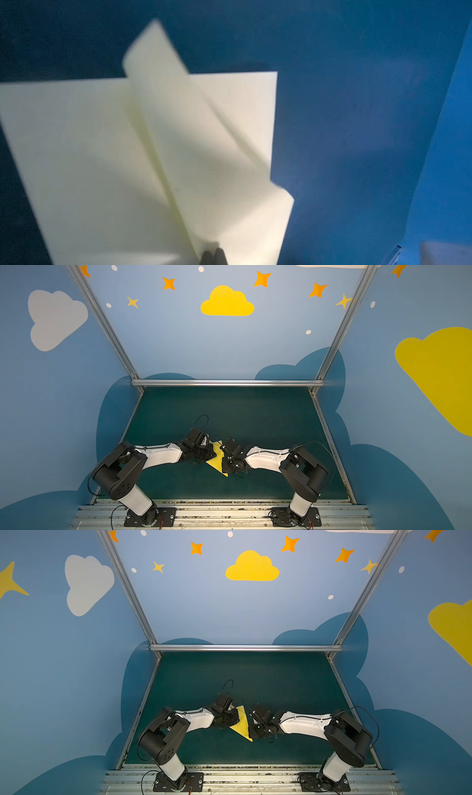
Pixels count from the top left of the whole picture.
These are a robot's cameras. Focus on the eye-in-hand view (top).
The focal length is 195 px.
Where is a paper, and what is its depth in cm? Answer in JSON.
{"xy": [118, 151], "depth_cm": 6.8}
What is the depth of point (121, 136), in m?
0.067
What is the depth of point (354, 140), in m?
0.170
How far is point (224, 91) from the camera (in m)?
0.084
